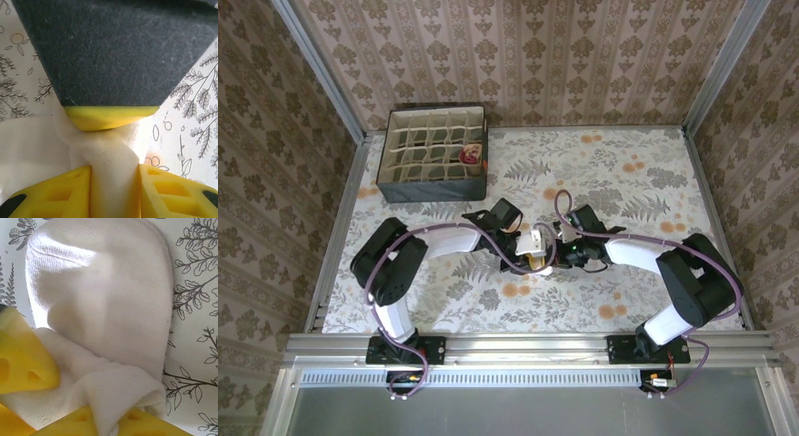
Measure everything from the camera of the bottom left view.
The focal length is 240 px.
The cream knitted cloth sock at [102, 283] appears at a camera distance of 10.5cm.
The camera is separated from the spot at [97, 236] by 9.8cm.
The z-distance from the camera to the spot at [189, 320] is 9.2cm.
